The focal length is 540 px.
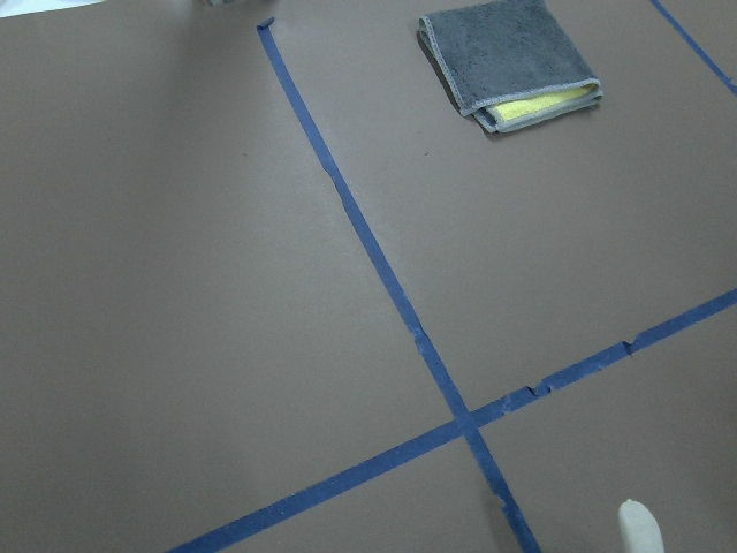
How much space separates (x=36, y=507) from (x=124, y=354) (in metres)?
0.08

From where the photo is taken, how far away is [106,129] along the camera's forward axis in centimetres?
36.7

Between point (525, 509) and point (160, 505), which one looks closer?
point (160, 505)

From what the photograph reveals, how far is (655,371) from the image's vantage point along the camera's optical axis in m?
0.34

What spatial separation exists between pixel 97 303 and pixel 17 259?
56 mm

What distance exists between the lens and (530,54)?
0.45 meters

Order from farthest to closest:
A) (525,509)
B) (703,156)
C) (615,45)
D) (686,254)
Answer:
1. (615,45)
2. (703,156)
3. (686,254)
4. (525,509)

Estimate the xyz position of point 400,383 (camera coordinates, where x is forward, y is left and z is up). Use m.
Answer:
(0.316, -0.018, -0.061)

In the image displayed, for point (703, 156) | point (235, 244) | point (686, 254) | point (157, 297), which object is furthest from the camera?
point (703, 156)

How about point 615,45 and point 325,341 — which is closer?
point 325,341

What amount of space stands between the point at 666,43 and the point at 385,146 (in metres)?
0.31

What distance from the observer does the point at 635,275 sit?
1.235 ft

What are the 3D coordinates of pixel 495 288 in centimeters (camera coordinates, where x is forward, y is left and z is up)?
(35.5, -8.4, -0.6)

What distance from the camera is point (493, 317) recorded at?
1.131 ft

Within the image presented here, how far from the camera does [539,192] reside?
15.63 inches

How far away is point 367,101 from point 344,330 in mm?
190

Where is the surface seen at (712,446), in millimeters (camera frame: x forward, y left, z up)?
(327, -211, -102)

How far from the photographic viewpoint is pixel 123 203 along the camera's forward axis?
34.3 centimetres

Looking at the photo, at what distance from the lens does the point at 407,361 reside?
323mm

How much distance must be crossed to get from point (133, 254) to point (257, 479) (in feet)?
0.51

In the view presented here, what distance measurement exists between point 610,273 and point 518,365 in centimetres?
10.4

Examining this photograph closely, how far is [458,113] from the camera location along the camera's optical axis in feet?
1.39

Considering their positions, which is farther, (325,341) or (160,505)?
(325,341)
